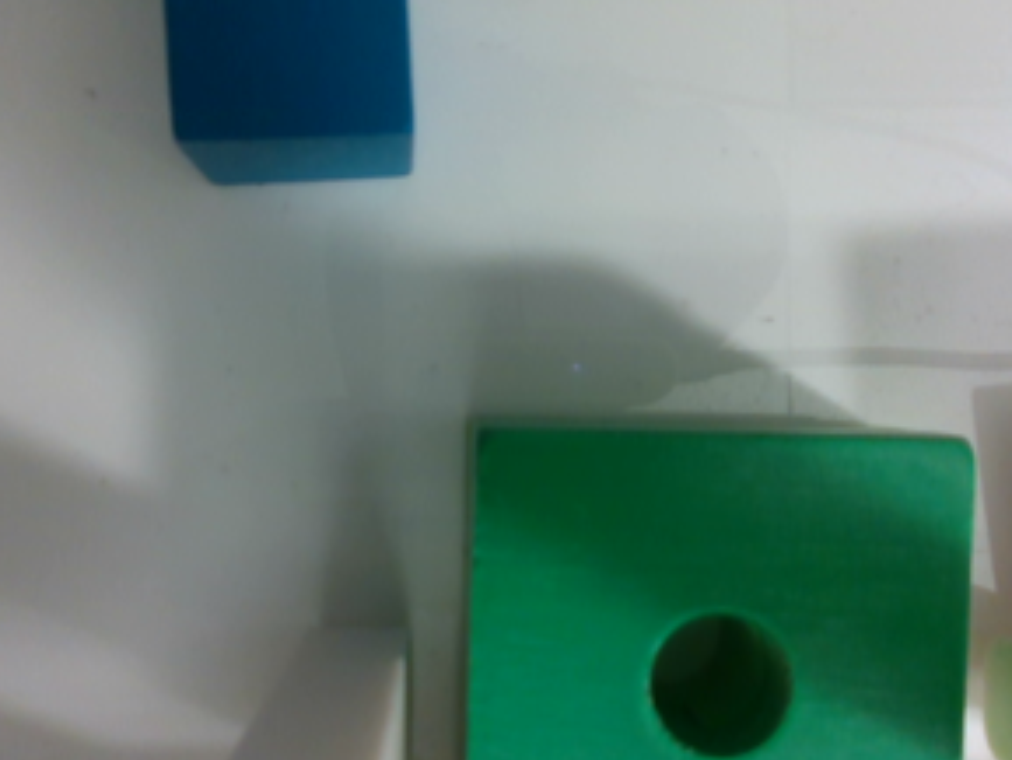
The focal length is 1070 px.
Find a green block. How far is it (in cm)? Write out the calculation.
Position in the image: (604, 572)
Endpoints: (472, 609), (969, 617)
Span in the image = √((969 - 472)² + (617 - 609)²) = 497 px
True span ≈ 5.9 cm
Depth = focal length × true span / span in the image = 1070 × 5.9 / 497 = 12.7 cm
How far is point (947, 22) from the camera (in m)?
0.160
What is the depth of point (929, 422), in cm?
16.0
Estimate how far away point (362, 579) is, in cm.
15.7
